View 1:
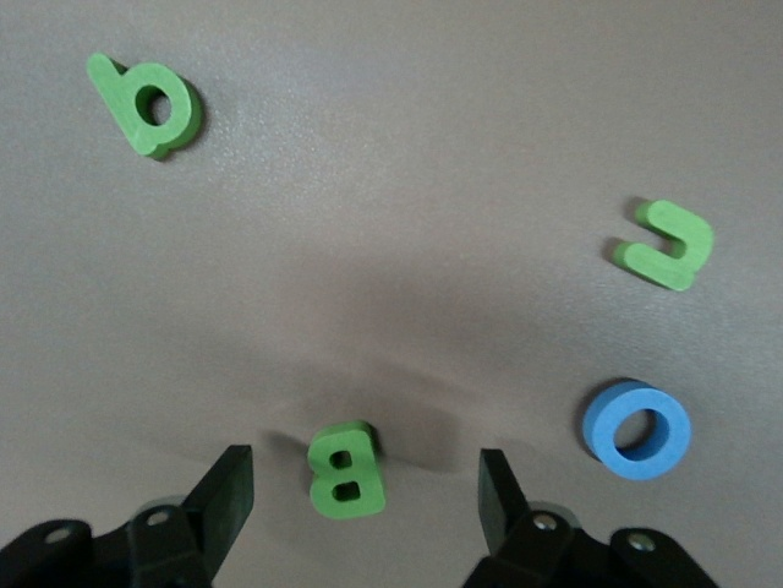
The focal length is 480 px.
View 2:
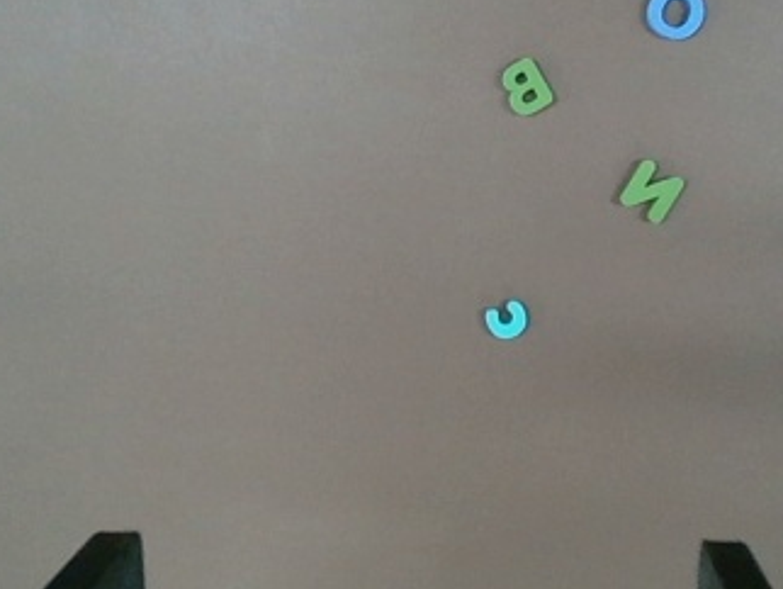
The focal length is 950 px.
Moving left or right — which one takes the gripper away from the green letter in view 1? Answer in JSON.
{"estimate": "right"}
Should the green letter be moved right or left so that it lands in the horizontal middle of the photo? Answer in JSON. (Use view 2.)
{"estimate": "left"}
